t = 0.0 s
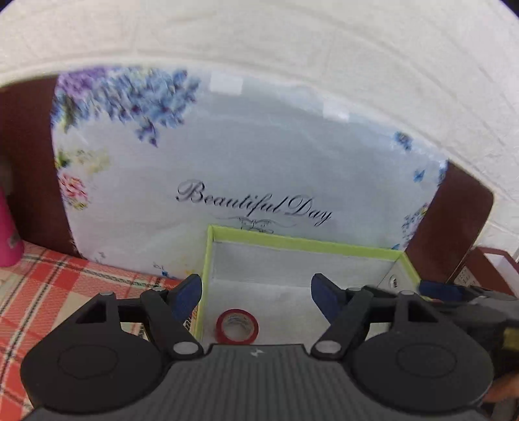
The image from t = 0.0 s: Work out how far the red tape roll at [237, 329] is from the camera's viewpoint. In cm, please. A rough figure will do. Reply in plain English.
Maybe 26 centimetres.
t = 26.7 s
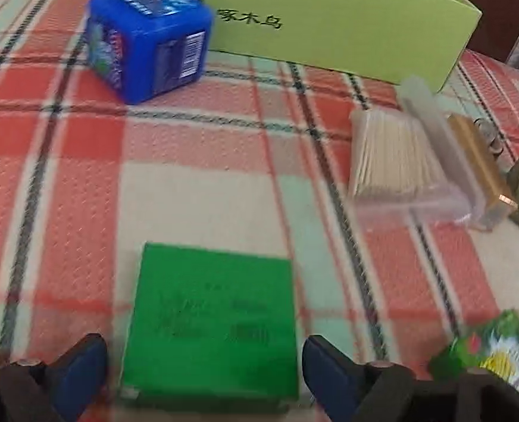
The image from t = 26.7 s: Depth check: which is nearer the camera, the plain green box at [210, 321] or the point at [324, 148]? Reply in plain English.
I'd say the plain green box at [210, 321].
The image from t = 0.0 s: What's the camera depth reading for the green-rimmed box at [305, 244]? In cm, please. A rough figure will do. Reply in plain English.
About 29 centimetres from the camera.
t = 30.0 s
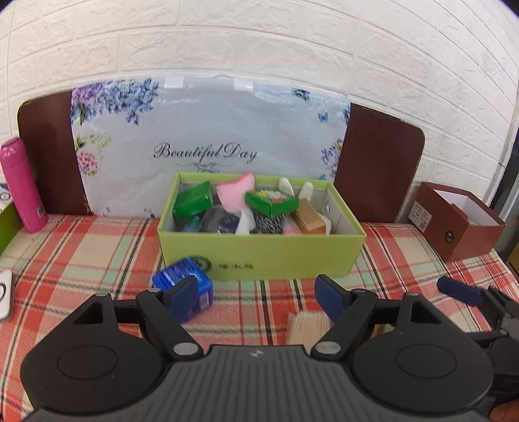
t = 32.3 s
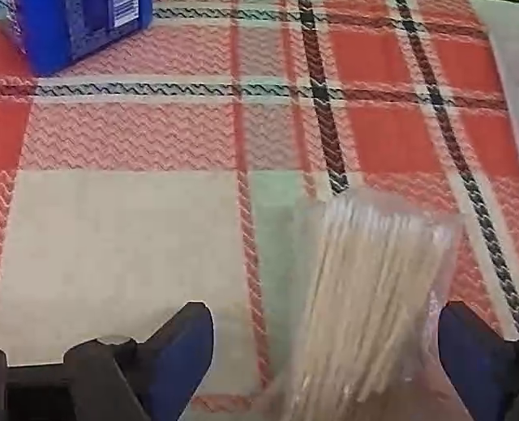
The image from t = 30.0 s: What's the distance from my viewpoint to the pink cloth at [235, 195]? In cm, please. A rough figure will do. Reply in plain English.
38 centimetres, roughly.
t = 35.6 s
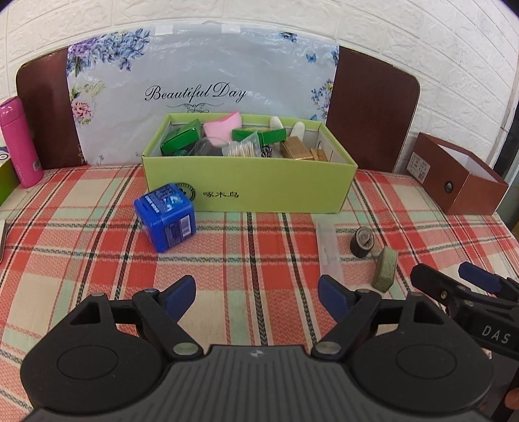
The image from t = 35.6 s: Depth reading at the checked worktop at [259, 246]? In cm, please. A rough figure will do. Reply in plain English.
The checked worktop at [259, 246] sits about 30 centimetres away.
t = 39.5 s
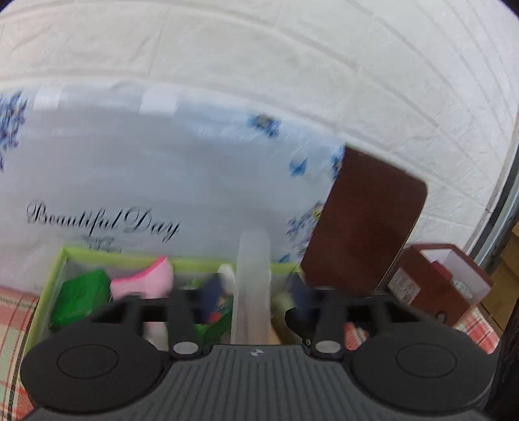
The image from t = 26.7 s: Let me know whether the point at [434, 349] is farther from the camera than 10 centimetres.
yes
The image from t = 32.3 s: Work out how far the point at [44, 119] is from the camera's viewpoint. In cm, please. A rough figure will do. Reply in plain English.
Maybe 22 centimetres.
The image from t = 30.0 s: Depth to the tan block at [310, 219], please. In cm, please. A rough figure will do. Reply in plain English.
Estimated at 36 centimetres.
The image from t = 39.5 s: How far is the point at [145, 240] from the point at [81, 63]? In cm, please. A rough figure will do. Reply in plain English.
Roughly 19 centimetres.
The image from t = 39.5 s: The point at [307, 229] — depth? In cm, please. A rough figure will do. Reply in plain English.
It's about 28 centimetres away.
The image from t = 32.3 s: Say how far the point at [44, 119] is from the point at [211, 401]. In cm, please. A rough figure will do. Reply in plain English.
Approximately 12 centimetres.
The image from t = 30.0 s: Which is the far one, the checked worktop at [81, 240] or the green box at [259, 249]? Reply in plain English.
It would be the checked worktop.
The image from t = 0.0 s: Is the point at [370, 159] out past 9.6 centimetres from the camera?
yes
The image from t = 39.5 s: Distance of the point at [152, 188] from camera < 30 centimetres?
yes
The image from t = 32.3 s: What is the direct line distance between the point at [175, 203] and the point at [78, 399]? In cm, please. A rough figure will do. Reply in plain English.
Looks like 12 centimetres.
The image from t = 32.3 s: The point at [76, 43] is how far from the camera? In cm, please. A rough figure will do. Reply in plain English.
It's about 23 centimetres away.
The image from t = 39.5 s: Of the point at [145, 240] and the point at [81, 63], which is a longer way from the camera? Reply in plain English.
The point at [145, 240] is deeper.
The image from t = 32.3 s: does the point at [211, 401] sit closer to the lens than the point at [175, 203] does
yes
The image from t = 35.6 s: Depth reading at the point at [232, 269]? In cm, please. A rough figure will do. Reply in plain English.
Close to 27 centimetres.
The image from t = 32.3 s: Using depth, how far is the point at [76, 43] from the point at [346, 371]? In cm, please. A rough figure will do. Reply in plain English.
Best guess: 16 centimetres.
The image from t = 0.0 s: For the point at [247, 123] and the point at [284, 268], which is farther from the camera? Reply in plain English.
The point at [284, 268] lies farther out.
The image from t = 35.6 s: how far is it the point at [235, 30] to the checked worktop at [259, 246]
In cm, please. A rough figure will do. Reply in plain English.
roughly 33 centimetres
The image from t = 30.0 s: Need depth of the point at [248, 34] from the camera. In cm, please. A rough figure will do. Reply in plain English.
The depth is 30 centimetres.
